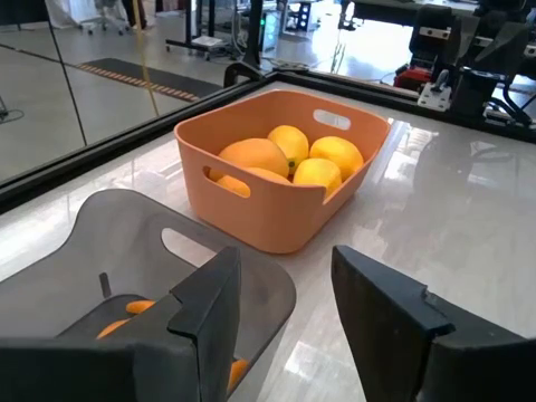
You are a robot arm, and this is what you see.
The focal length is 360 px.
the grey basket located at 117,225 horizontal side vs hand	left
the grey basket located at 117,225 z distance from camera (centimetres)	23
